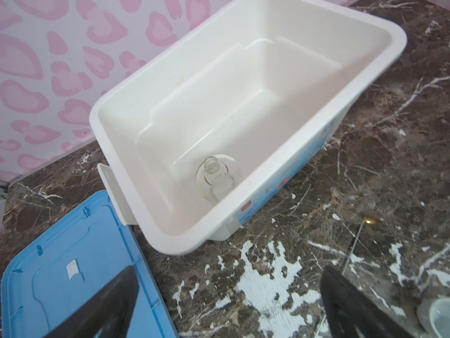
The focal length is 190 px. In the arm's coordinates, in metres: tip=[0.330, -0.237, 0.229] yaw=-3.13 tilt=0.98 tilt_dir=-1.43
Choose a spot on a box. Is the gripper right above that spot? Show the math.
Box: pixel (256, 26)
Where the gripper would land: (254, 278)
Offset right in the picture ≈ 0.042 m
Offset up in the picture ≈ 0.361 m
Picture right, in the arm's axes = (cos(yaw), sin(yaw)) = (cos(-3.13), sin(-3.13)) = (-1.000, -0.012)
Picture up, in the arm's axes = (-sin(yaw), cos(yaw)) = (0.012, -1.000)
Move = offset right × picture right + offset up × picture up = 0.042 × (-1.000, -0.012) + 0.361 × (0.012, -1.000) = (-0.038, -0.362) m
Goal = tip + move = (0.330, -0.237) + (-0.038, -0.362) = (0.292, -0.599) m
Distance to move = √((-0.038)² + (-0.362)²) = 0.364 m
Lined up (within 0.02 m)? 0.364 ≥ 0.02, so no
